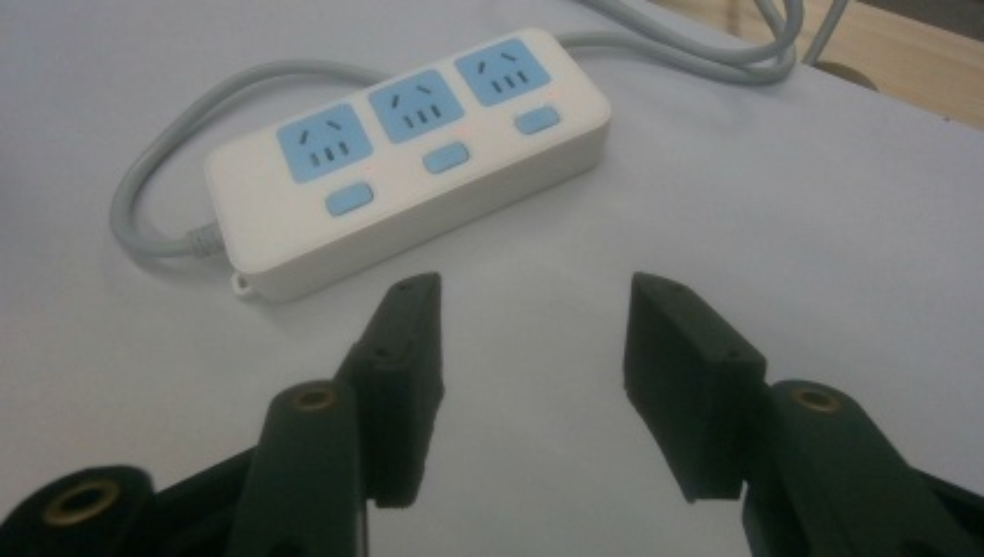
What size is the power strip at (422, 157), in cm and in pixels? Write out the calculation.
Actual span ≈ 16.5 cm
Edge pixels: (224, 235), (596, 90)
Apparent span = √((596 - 224)² + (235 - 90)²) = 399 px
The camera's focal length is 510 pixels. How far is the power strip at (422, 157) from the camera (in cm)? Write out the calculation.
Distance = focal length × actual span / apparent span = 510 × 16.5 / 399 = 21.1 cm
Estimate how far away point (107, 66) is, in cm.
28.7
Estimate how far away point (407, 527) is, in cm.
17.3
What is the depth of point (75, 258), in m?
0.23
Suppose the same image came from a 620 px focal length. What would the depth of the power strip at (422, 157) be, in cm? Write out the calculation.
Distance = focal length × actual span / apparent span = 620 × 16.5 / 399 = 25.6 cm
